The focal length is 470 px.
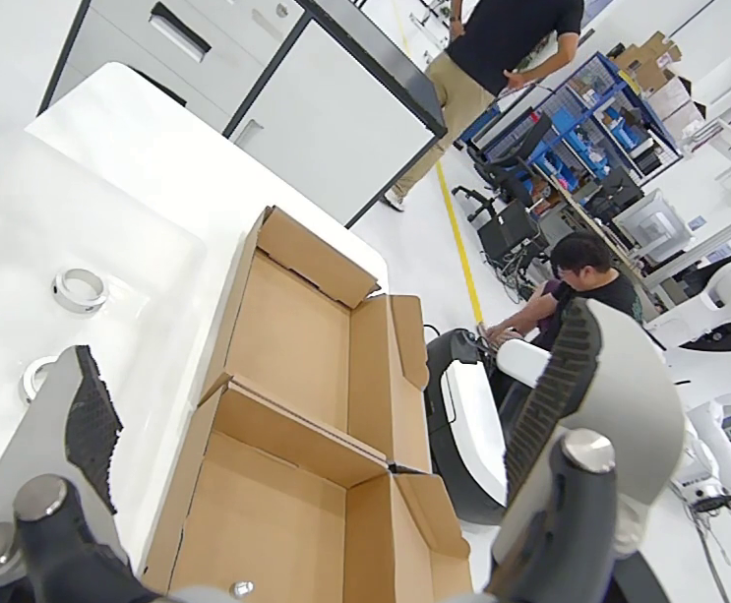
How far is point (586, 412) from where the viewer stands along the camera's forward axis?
8.7cm

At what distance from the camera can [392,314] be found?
79.8 cm

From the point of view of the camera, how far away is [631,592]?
0.245ft

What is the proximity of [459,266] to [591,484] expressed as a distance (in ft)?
11.828

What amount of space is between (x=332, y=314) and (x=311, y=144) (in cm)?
53.6

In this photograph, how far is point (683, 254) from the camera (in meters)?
4.578

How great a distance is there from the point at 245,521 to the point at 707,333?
1397 millimetres

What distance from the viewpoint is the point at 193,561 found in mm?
380

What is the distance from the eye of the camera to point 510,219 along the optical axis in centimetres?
420.5

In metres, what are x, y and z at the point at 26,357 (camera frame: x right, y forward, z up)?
(-0.287, 0.381, -0.046)

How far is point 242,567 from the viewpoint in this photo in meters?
0.408

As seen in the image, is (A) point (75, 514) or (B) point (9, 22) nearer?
(A) point (75, 514)

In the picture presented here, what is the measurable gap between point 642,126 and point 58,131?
5.111m

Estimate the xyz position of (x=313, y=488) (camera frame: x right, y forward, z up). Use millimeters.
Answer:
(-63, 513, -205)

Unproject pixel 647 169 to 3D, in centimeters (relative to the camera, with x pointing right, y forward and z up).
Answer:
(267.3, 462.1, 126.8)

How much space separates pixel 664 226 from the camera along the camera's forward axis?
14.481 ft

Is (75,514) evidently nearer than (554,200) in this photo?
Yes

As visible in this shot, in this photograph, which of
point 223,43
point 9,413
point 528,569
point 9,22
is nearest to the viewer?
point 528,569

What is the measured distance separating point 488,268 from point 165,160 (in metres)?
3.555

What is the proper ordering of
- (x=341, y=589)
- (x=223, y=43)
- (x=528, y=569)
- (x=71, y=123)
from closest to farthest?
(x=528, y=569), (x=341, y=589), (x=71, y=123), (x=223, y=43)

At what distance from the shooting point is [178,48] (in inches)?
38.32

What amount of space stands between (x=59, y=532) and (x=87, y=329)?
42.8cm

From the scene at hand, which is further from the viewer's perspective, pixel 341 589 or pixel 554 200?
pixel 554 200
